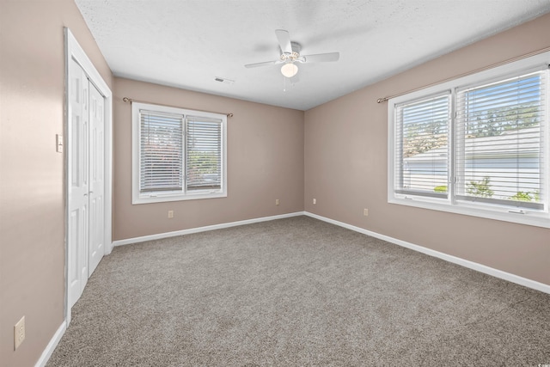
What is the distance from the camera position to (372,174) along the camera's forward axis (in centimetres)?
391

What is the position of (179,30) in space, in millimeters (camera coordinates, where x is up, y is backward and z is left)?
(1612, -2354, 1010)

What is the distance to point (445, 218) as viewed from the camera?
9.56 feet

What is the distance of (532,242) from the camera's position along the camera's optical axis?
2.22 m

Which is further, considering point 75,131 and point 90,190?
point 90,190

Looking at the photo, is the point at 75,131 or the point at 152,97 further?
the point at 152,97

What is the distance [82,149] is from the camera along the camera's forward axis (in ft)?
6.98

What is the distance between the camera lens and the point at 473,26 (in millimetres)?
2289

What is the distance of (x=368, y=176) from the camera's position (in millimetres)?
3990

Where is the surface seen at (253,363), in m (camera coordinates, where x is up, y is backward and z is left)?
(-1.11, -1.38, 0.13)

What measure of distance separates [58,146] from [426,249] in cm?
413

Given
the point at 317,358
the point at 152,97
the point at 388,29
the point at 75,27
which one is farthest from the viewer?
the point at 152,97

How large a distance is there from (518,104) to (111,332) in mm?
4244

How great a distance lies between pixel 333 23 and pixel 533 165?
246cm

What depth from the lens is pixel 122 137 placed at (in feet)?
11.5

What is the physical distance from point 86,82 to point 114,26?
2.13ft

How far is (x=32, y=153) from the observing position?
129 centimetres

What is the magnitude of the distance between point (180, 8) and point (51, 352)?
9.26 ft

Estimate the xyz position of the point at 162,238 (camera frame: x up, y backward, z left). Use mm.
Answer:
(-935, -3799, 1907)

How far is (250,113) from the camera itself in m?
4.73

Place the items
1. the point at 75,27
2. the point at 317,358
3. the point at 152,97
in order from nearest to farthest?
the point at 317,358 < the point at 75,27 < the point at 152,97

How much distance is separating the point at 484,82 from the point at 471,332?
8.47ft

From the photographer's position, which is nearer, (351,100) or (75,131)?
(75,131)
